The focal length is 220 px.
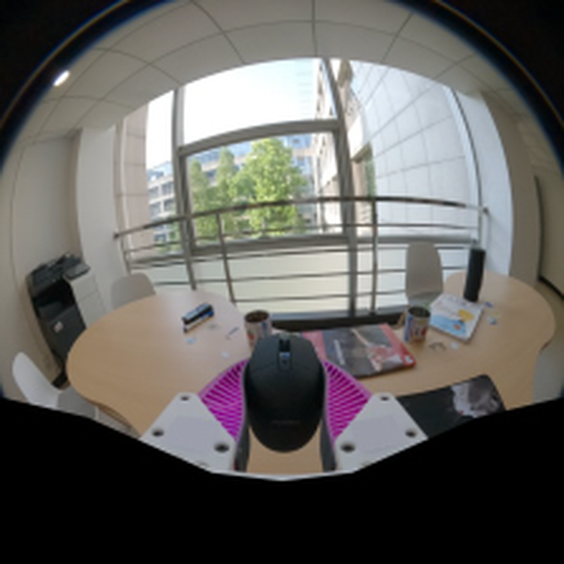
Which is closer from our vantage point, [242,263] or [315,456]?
[315,456]

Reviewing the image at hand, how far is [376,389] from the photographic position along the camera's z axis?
0.396 m

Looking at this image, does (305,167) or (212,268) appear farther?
(212,268)

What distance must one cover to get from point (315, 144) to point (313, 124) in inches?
7.72

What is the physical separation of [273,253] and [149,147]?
6.311 ft

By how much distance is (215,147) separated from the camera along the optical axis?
1699mm

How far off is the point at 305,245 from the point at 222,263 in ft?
2.536

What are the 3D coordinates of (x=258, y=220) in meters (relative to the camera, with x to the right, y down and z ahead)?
(-0.209, -0.524, 1.842)

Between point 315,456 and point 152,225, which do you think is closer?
point 315,456

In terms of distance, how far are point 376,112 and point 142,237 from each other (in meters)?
3.108

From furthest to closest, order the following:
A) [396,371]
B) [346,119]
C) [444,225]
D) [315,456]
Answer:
[444,225]
[346,119]
[396,371]
[315,456]

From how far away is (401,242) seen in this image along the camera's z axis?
1.771m

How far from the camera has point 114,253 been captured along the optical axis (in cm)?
190.1

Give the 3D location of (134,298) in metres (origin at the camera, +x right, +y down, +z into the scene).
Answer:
(-1.046, 0.121, 1.302)

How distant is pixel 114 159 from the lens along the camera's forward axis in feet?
5.538

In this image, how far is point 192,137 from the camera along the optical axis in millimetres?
1676

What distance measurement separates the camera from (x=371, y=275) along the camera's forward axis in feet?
5.979

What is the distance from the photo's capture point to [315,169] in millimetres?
1685

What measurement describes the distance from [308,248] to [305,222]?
219 mm

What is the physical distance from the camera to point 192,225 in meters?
1.976

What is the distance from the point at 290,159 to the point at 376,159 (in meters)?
1.093

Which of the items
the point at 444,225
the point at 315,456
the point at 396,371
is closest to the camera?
the point at 315,456

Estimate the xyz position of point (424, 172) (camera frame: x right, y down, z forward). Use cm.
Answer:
(171.1, -131.3, 199.4)
